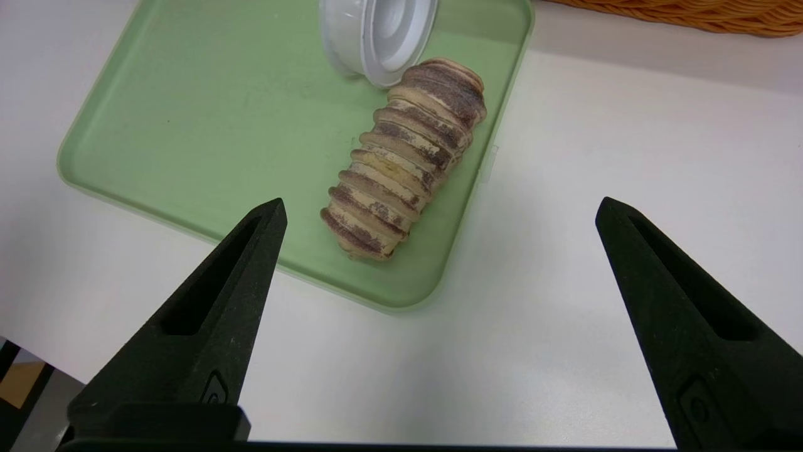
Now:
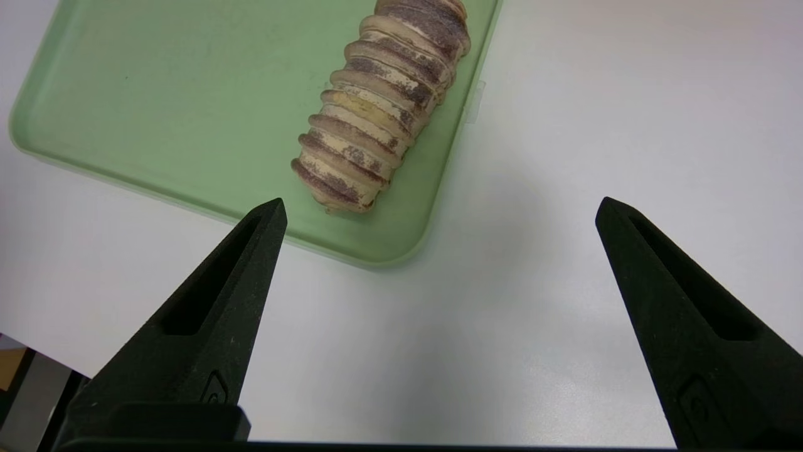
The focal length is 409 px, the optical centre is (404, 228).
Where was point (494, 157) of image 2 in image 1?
[505, 216]
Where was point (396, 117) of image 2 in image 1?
[419, 177]
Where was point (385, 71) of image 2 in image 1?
[410, 137]
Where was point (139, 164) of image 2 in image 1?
[176, 202]
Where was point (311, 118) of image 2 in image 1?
[341, 173]
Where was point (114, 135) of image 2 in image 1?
[154, 173]
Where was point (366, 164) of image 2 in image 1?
[390, 219]
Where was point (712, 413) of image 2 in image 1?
on the gripper
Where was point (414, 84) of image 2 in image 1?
[436, 149]
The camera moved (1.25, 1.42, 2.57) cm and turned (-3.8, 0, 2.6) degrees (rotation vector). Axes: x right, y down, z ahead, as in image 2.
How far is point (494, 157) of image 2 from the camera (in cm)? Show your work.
Match in image 1: (505, 216)
Lens distortion: small
With the camera's turn undone = (505, 216) rotated by (3.8, 0, -2.6) degrees = (504, 184)
Disparity in y = 184 - 157 = 27 px
Pixels from centre = 184 - 228 = -44 px
Depth = (focal length * move down - pixels from centre * move ahead) / disparity = (409 * 1.42 - (-44) * 2.57) / 27 = (580.78 - (-113.08)) / 27 = 693.86 / 27 = 25.7 cm
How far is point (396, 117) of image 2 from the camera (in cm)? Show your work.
Match in image 1: (419, 177)
Lens distortion: small
With the camera's turn undone = (419, 177) rotated by (3.8, 0, -2.6) degrees = (416, 149)
Disparity in y = 149 - 117 = 32 px
Pixels from centre = 149 - 228 = -79 px
Depth = (focal length * move down - pixels from centre * move ahead) / disparity = (409 * 1.42 - (-79) * 2.57) / 32 = (580.78 - (-203.03)) / 32 = 783.81 / 32 = 24.5 cm
